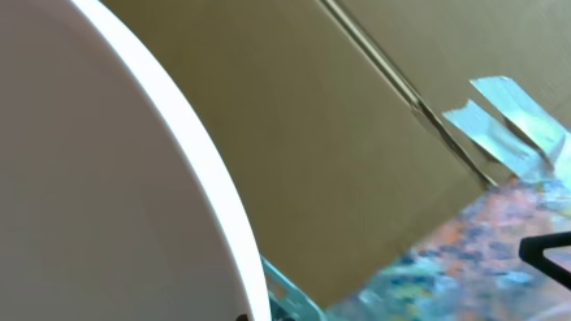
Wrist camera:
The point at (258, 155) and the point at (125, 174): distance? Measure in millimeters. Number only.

683

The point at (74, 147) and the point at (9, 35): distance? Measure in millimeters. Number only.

32

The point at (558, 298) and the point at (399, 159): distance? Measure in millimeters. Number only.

443

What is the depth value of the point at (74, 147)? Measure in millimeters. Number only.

113

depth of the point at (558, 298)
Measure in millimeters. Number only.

848

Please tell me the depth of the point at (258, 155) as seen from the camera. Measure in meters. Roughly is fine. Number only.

0.79

